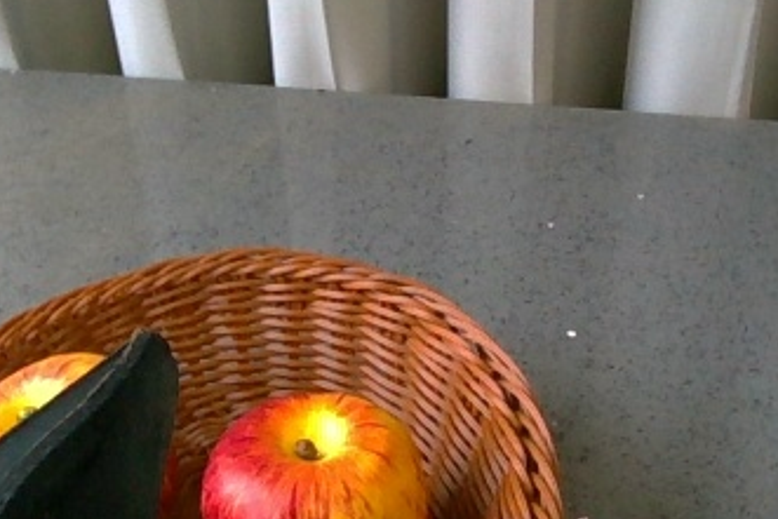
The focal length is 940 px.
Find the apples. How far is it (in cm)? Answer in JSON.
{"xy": [316, 510], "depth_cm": 28.3}
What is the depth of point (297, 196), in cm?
58.8
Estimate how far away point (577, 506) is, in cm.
38.4
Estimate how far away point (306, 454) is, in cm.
30.1
